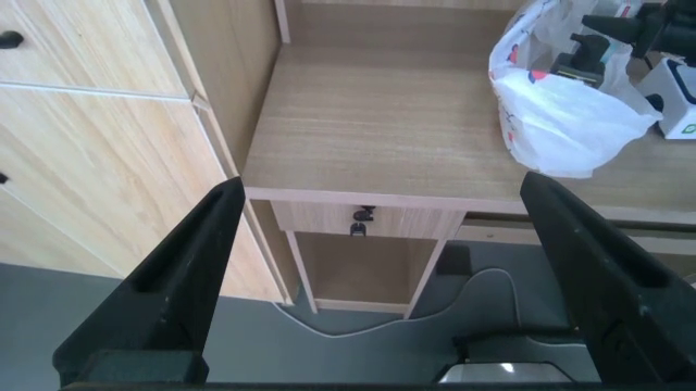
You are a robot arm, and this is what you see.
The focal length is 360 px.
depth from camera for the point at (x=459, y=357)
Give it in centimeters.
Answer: Looks like 103 cm.
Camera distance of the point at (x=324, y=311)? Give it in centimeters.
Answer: Looks like 112 cm.
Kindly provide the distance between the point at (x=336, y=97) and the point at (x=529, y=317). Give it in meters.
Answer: Best guess: 0.92 m.
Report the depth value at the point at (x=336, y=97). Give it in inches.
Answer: It's 23 in away.
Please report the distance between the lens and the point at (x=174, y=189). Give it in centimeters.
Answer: The depth is 59 cm.
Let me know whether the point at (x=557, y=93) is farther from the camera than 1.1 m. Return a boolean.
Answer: false
